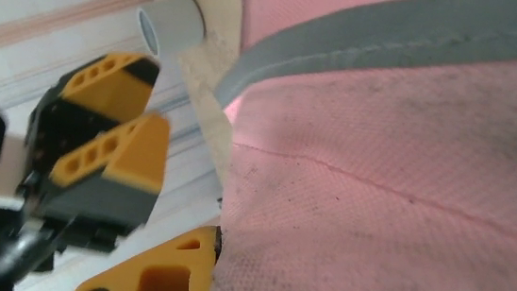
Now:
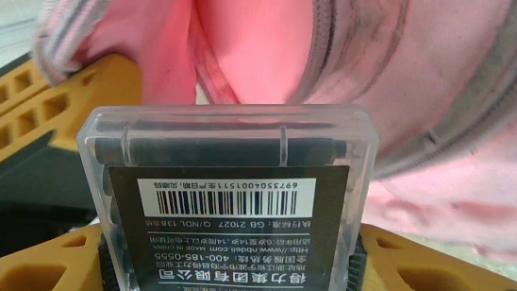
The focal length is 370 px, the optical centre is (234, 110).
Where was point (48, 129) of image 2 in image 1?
moved
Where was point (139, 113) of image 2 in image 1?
moved
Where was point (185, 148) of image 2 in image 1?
moved
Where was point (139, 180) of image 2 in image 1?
out of view
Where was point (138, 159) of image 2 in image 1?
moved
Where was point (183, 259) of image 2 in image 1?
out of view
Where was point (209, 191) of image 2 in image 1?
out of view
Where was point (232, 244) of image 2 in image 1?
out of view
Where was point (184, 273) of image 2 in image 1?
out of view
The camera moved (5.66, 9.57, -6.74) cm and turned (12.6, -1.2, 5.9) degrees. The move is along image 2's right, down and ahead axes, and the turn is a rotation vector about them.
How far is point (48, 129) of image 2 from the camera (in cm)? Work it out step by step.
Same point in image 1: it moved, so can't triangulate
Depth ≈ 11.6 cm
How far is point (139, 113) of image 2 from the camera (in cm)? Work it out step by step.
Same point in image 1: it moved, so can't triangulate
Depth ≈ 7.1 cm
